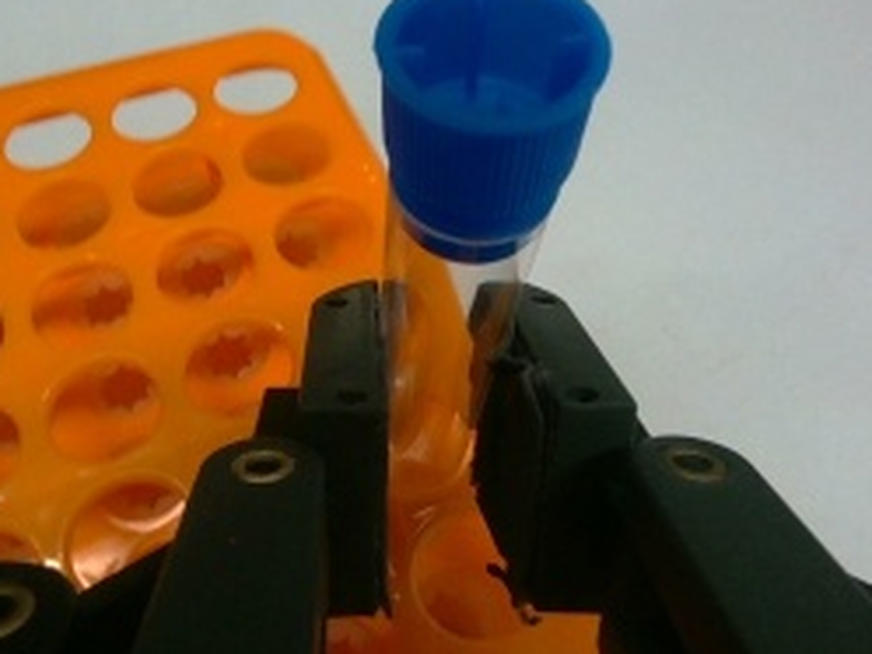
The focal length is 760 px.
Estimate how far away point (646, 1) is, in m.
0.263
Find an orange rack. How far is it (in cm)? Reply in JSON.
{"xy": [22, 323], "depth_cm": 13.4}
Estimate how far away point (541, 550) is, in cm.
7.9
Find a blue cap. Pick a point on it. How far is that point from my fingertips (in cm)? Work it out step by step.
Where the fingertips would meet: at (425, 373), depth ≈ 11.4 cm
Blue cap: at (488, 127), depth ≈ 4.8 cm
Ahead = object depth - fingertip depth = 4.8 - 11.4 = -6.6 cm
Right of the fingertips ≈ -0.2 cm
Down from the fingertips ≈ -2.0 cm
Straight-line distance = sqrt(ahead^2 + right^2 + down^2) = sqrt((-6.6)^2 + (-0.2)^2 + (-2.0)^2) = 6.9 cm
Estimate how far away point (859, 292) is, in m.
0.195
